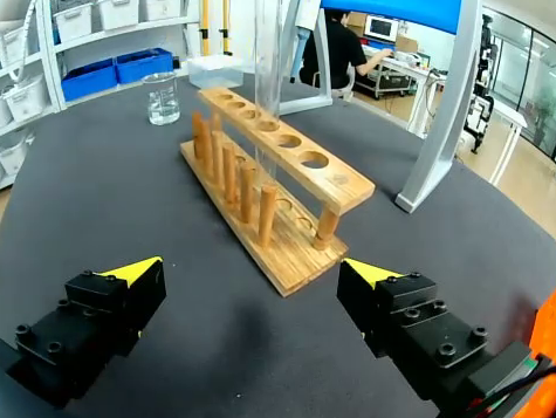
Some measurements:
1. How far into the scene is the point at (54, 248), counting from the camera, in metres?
0.18
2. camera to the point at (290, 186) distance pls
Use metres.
0.28
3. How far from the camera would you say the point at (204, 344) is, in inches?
6
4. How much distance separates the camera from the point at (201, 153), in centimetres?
27
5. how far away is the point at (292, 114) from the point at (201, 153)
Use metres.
0.23
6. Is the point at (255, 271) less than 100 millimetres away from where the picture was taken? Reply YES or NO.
NO
